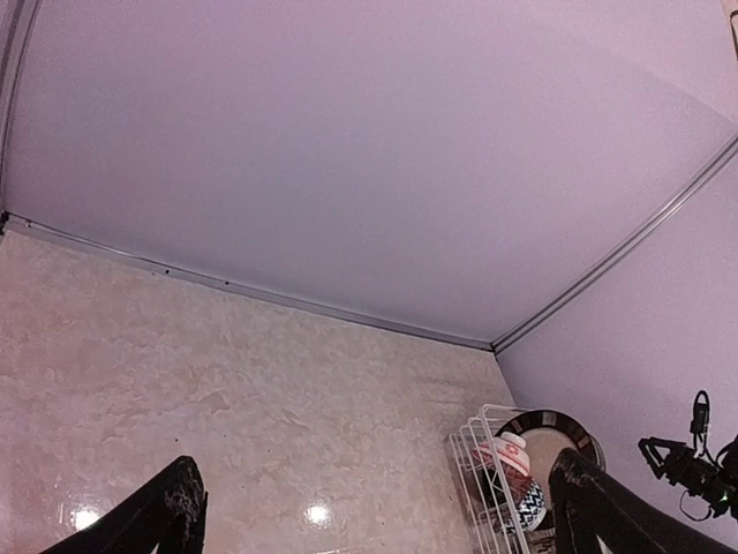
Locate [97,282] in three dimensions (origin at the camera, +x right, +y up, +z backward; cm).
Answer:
(-36.9, -0.6, -46.6)

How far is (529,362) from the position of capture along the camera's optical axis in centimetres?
105.1

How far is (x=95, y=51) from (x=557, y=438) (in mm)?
879

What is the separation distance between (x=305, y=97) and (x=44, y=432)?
0.479m

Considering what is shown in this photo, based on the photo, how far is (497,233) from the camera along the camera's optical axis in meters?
0.741

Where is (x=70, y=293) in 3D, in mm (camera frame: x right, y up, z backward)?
(-385, -20, -426)

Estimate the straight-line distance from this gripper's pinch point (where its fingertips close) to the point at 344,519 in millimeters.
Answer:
478

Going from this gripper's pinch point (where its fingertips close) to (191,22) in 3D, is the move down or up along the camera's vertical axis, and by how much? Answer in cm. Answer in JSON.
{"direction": "up", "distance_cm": 31.4}

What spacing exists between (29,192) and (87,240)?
0.119 meters

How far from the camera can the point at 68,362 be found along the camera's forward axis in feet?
1.236

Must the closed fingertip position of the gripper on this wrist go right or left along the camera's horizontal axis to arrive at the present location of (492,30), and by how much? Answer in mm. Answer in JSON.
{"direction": "right", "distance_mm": 149}

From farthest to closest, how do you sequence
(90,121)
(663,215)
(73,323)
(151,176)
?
(663,215) > (151,176) > (73,323) > (90,121)

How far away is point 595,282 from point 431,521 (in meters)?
0.736

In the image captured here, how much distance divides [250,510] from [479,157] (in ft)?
1.889

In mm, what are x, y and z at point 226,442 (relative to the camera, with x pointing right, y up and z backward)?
(-179, -204, -458)

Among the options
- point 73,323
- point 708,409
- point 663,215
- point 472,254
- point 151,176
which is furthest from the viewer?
point 663,215

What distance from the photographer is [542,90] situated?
508 millimetres

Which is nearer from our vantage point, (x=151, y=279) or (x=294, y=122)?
(x=294, y=122)

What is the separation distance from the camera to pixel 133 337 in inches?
18.03

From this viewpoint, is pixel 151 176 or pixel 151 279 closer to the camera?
pixel 151 176

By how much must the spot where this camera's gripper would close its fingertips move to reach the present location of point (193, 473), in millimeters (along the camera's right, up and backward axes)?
(-47, 0, 4)

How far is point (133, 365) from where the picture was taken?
43.6cm

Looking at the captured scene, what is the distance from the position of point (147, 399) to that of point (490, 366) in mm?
829

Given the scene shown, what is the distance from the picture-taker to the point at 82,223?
0.482 meters

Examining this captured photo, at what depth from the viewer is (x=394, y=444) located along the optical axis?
635 millimetres

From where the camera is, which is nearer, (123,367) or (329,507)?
(123,367)

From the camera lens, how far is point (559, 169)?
643 millimetres
